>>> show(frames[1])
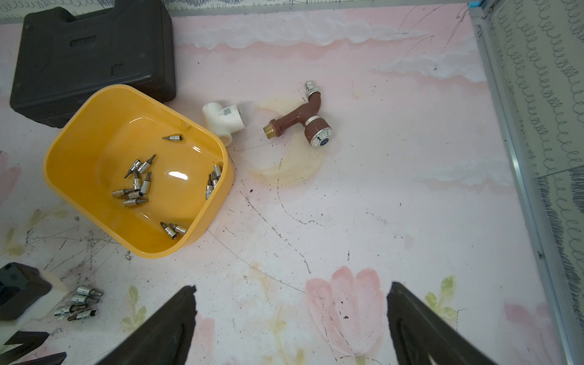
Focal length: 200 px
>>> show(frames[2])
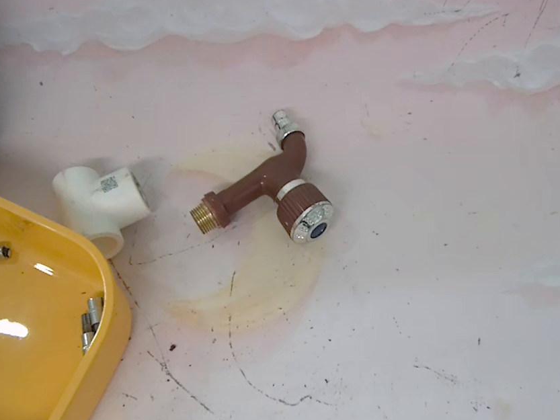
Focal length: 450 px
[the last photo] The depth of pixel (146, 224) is 14 in.
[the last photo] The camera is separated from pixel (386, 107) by 16 in.
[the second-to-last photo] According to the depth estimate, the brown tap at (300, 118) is 13 in from the camera.
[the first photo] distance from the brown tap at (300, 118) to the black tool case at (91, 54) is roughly 14 in
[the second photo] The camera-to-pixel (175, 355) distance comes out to 13 in.
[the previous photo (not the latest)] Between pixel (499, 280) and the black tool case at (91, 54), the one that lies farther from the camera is the black tool case at (91, 54).
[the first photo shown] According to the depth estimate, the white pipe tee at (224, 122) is 12 in from the camera.
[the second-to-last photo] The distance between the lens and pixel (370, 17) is 15 in.
